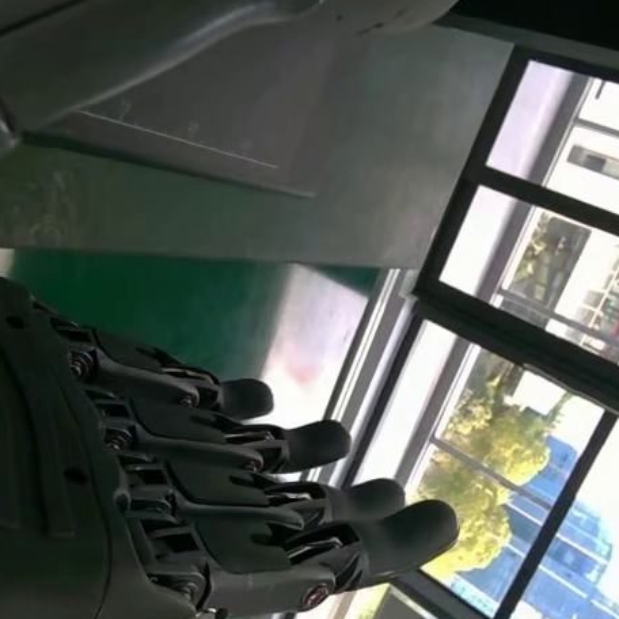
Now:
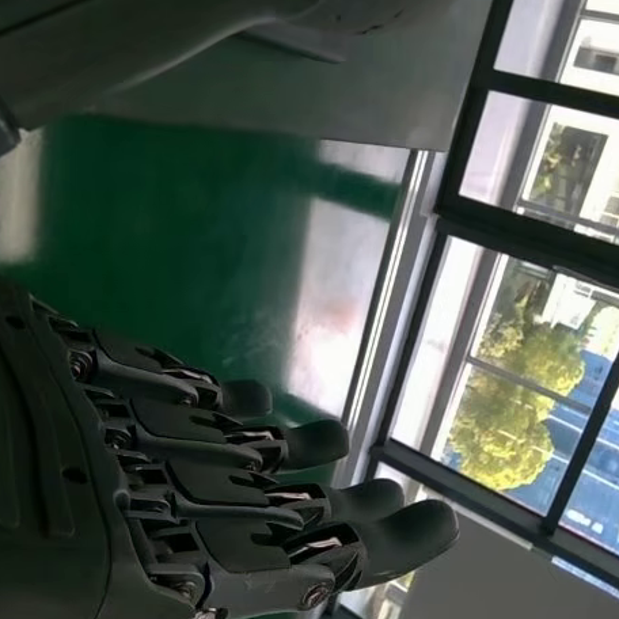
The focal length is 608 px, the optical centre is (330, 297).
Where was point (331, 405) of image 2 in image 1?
hidden
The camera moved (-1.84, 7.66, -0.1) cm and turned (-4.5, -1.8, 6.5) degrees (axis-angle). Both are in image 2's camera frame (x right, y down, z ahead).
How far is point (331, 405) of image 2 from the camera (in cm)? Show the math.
Match in image 1: hidden, so can't triangulate
Depth: about 88.0 cm
